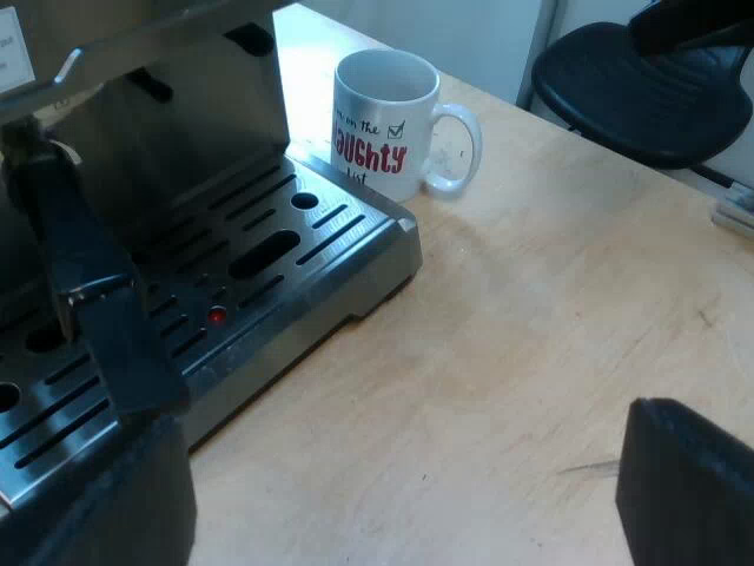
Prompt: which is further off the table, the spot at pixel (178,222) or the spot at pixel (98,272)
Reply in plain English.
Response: It's the spot at pixel (98,272).

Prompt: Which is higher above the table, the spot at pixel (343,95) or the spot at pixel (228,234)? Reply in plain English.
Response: It's the spot at pixel (343,95).

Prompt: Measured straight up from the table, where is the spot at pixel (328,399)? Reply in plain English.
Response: It's 0.0 centimeters up.

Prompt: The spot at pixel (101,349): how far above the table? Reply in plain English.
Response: It's 19.2 centimeters up.

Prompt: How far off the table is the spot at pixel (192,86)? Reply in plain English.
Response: Its height is 13.0 centimeters.

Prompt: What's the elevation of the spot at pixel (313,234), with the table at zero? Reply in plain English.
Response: Its height is 5.7 centimeters.

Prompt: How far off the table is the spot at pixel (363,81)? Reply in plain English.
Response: It's 7.2 centimeters up.

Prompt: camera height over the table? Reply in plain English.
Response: It's 36.4 centimeters up.

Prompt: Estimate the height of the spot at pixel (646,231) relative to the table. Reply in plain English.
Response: Its height is 0.0 centimeters.

